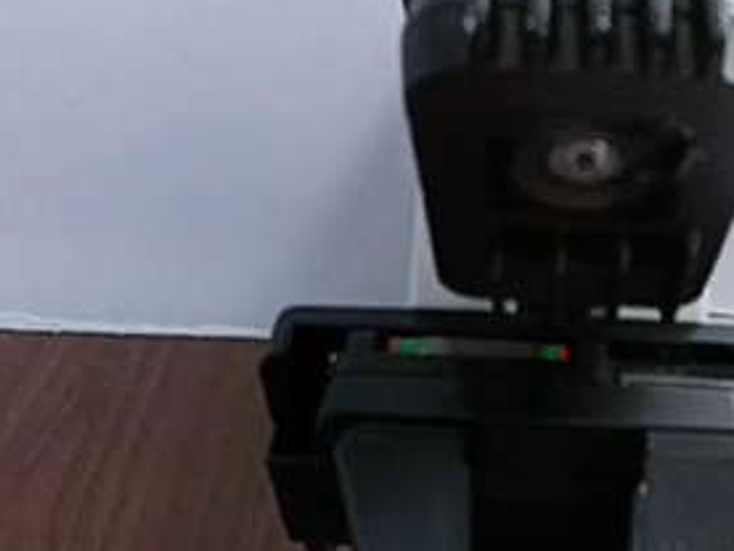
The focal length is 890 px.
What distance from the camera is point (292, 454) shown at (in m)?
0.157

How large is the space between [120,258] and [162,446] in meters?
0.207

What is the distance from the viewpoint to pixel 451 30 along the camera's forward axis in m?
0.077

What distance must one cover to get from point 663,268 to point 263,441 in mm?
460

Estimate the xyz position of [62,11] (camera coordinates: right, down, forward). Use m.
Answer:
(-0.219, -0.194, 0.606)

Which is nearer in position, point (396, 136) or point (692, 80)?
point (692, 80)

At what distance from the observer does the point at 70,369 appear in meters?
0.609

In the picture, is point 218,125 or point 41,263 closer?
point 218,125

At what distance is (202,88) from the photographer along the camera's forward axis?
628 millimetres

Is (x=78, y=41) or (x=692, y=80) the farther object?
(x=78, y=41)

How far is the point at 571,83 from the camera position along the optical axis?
0.253 feet

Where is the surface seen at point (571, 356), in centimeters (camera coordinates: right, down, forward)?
(3.3, 1.3, 14.3)

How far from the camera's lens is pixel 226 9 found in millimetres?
602

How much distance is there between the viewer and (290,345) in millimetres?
153

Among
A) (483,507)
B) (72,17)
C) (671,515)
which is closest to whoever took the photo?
(671,515)

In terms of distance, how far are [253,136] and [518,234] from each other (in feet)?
1.833

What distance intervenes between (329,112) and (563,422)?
1.717ft

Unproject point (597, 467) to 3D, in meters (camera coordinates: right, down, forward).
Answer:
(0.036, 0.030, 0.135)

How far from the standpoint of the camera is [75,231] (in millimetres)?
683

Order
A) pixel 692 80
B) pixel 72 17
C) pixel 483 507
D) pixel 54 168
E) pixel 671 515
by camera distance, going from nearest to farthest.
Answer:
1. pixel 692 80
2. pixel 671 515
3. pixel 483 507
4. pixel 72 17
5. pixel 54 168

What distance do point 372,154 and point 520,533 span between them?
19.99 inches

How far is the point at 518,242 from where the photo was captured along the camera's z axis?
4.05 inches

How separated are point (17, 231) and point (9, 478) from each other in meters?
0.249
